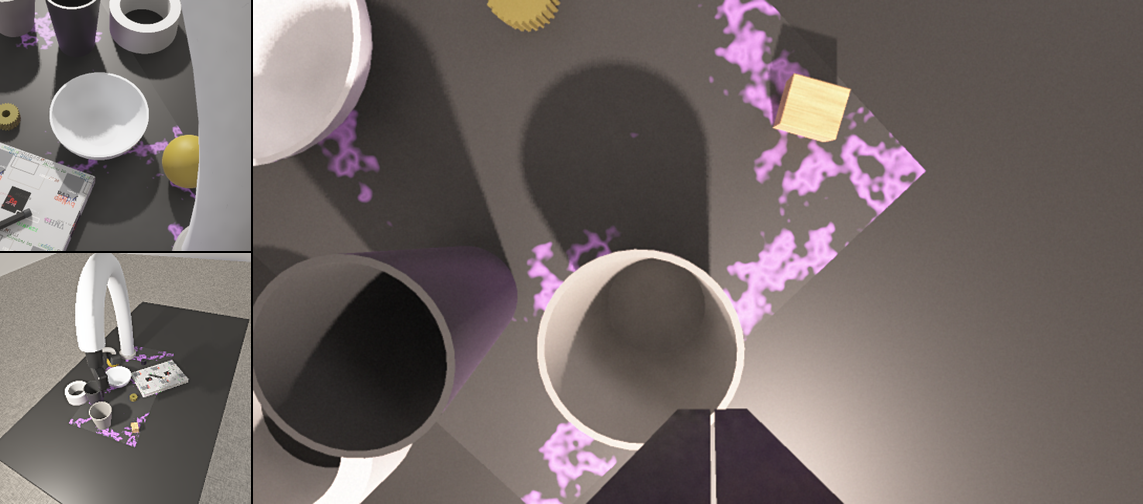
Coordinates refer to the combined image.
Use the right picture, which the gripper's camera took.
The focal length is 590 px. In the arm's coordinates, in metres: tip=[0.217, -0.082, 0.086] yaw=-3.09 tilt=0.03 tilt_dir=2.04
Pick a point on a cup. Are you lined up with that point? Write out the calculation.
Cup: pixel (639, 345)
Spot straight below the gripper: (707, 288)
Error right in the picture: about -0.039 m
Error up in the picture: about -0.040 m
Picture right, in the arm's axes = (cos(yaw), sin(yaw)) = (cos(-3.09), sin(-3.09)) = (-0.999, -0.052)
Picture up, in the arm's axes = (-sin(yaw), cos(yaw)) = (0.052, -0.999)
Move = error right * picture right + error up * picture up = -0.039 * (-0.999, -0.052) + (-0.040) * (0.052, -0.999) = (0.037, 0.042) m
Target = tip + move = (0.217, -0.082) + (0.037, 0.042) = (0.254, -0.040) m
Length of the move = sqrt(0.037^2 + 0.042^2) = 0.056 m
Lined up (within 0.02 m)? 0.056 >= 0.02, so no
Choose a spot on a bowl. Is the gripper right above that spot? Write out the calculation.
Bowl: pixel (306, 72)
Spot straight below the gripper: (707, 288)
Error right in the picture: about -0.211 m
Error up in the picture: about 0.111 m
Picture right, in the arm's axes = (cos(yaw), sin(yaw)) = (cos(-3.09), sin(-3.09)) = (-0.999, -0.052)
Picture up, in the arm's axes = (-sin(yaw), cos(yaw)) = (0.052, -0.999)
Move = error right * picture right + error up * picture up = -0.211 * (-0.999, -0.052) + 0.111 * (0.052, -0.999) = (0.217, -0.100) m
Target = tip + move = (0.217, -0.082) + (0.217, -0.100) = (0.434, -0.182) m
Length of the move = sqrt(0.217^2 + (-0.100)^2) = 0.239 m
Lined up (within 0.02 m)? 0.239 >= 0.02, so no
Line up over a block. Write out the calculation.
Block: pixel (811, 108)
Spot straight below the gripper: (707, 288)
Error right in the picture: about 0.052 m
Error up in the picture: about 0.086 m
Picture right, in the arm's axes = (cos(yaw), sin(yaw)) = (cos(-3.09), sin(-3.09)) = (-0.999, -0.052)
Picture up, in the arm's axes = (-sin(yaw), cos(yaw)) = (0.052, -0.999)
Move = error right * picture right + error up * picture up = 0.052 * (-0.999, -0.052) + 0.086 * (0.052, -0.999) = (-0.047, -0.089) m
Target = tip + move = (0.217, -0.082) + (-0.047, -0.089) = (0.170, -0.171) m
Length of the move = sqrt((-0.047)^2 + (-0.089)^2) = 0.101 m
Lined up before the move (within 0.02 m)? 0.101 >= 0.02, so no
